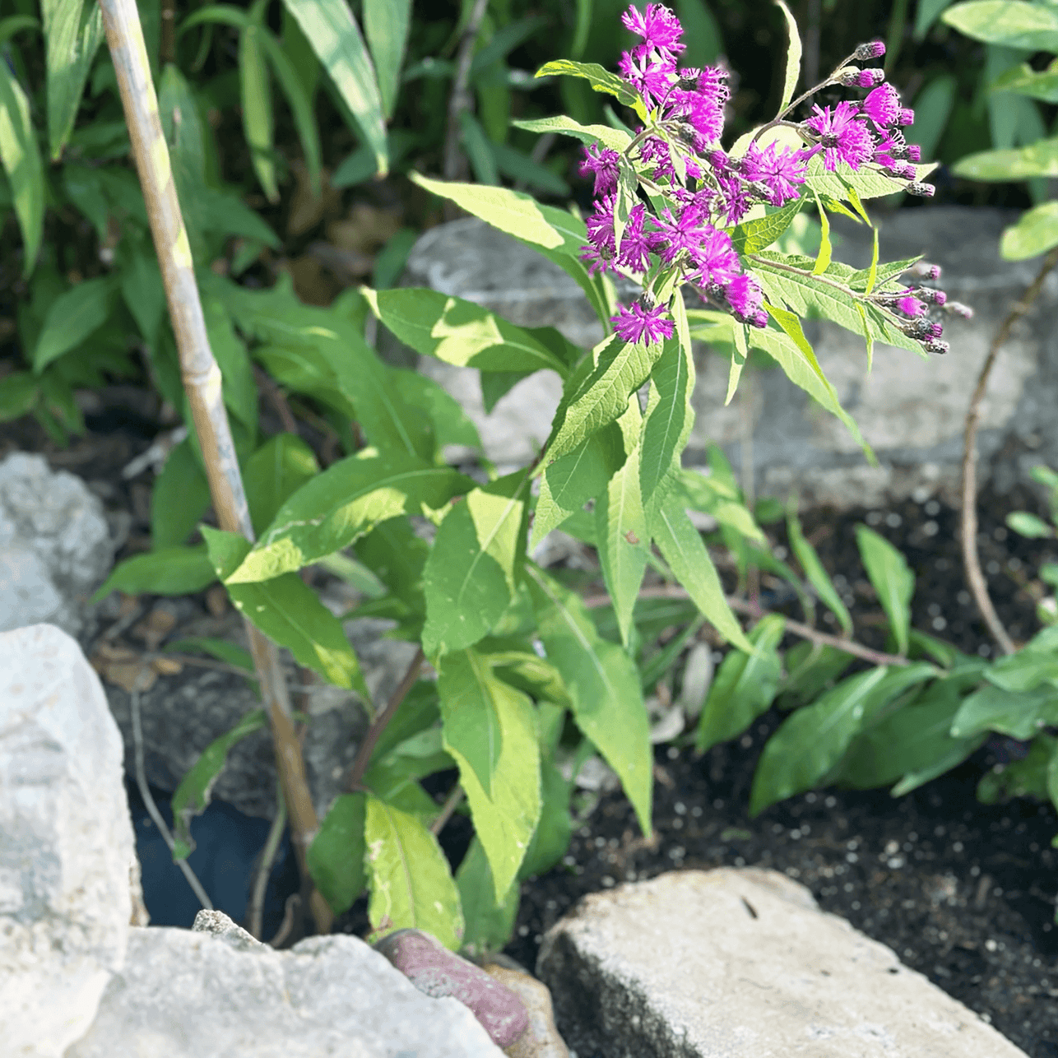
If you stretched a string from the purple flower cluster seen at <720, 176> straight to the pinkish stone seen at <456, 982>, how long would it be? Round it. Tell me briefly.

That's roughly 0.42 m.

Estimate, in the real 3D scene, the distance from the purple ironweed bloom seen at <842, 134> to the green leaf seen at <310, 7>. Round it. Tell me briefly.

Straight line: 0.43 m.

Where along the depth axis is the pinkish stone seen at <456, 982>, counting from the camera? Round it. Tell me briefly.

It's 0.95 m away.

Give your best guess for how wide the purple ironweed bloom seen at <842, 134> is. Round it. Tell me briefly.

The purple ironweed bloom seen at <842, 134>: about 0.02 m.

What depth would a depth sensor at the camera report for the green leaf seen at <310, 7>? Round it. Tell me briefly.

1.12 m or so.

closest to cam between the bamboo stake seen at <201, 365> and the purple flower cluster seen at <720, 176>? Tell me briefly.

That would be the purple flower cluster.

